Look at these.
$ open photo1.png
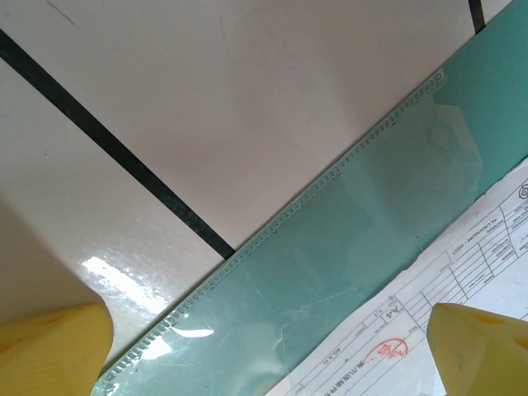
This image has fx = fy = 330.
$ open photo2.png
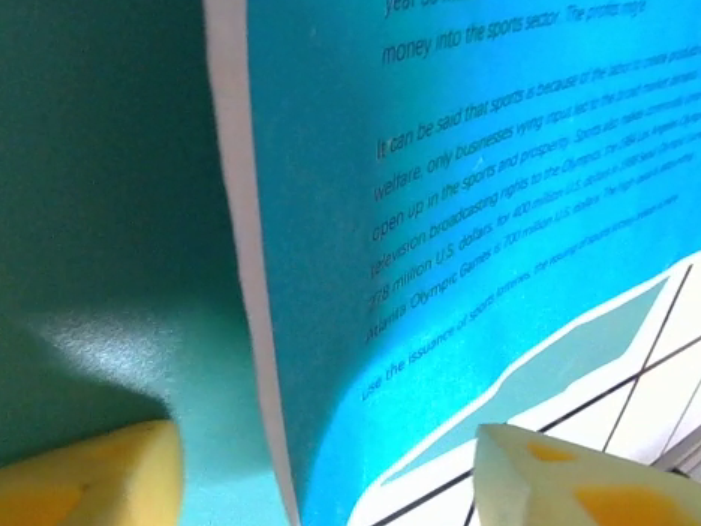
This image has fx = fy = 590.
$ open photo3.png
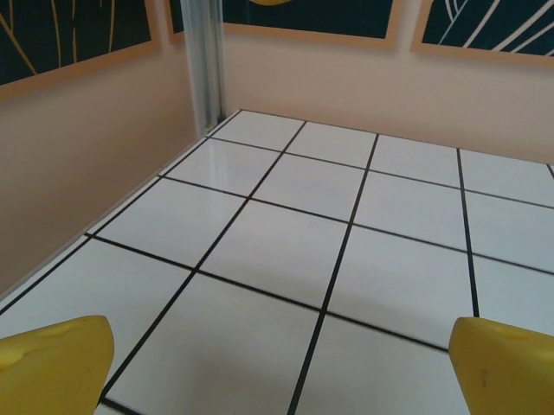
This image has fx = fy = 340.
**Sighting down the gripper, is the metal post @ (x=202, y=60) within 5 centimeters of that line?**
Nope

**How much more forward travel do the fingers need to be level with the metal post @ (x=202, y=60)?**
I'd say 42.9 centimeters.

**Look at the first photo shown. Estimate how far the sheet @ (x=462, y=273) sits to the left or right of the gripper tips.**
Approximately 8.4 centimeters to the right.

